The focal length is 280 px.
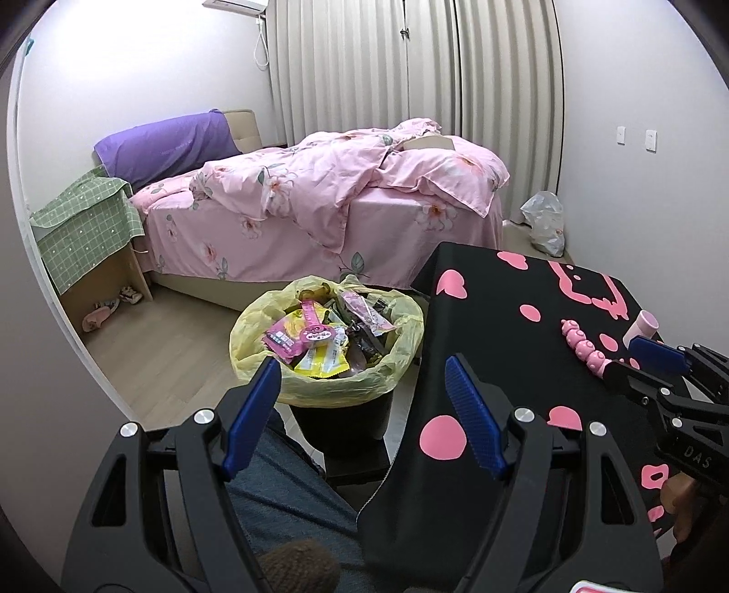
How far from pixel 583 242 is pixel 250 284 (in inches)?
73.81

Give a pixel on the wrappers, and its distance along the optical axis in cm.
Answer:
(326, 360), 36.5 cm

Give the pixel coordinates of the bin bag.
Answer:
[255, 361]

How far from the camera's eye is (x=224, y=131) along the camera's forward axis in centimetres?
181.8

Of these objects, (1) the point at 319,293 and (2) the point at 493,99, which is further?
(2) the point at 493,99

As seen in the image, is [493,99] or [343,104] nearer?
[493,99]

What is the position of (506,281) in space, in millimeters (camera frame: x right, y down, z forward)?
(270, -18, 472)

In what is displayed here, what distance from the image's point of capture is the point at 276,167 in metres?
0.696

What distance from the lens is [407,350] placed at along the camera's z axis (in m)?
0.355

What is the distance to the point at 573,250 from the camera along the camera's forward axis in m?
1.481

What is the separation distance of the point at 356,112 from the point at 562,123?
1819 mm

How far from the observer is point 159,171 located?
1357 millimetres

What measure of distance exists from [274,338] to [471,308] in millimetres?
291

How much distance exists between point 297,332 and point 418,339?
0.172 meters

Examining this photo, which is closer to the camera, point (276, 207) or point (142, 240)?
point (276, 207)

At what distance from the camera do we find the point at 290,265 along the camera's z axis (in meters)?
0.916

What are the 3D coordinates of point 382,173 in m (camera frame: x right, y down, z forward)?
(0.059, -0.315, 0.706)

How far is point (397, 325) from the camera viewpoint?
1.316ft

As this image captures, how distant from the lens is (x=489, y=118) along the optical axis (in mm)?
1773
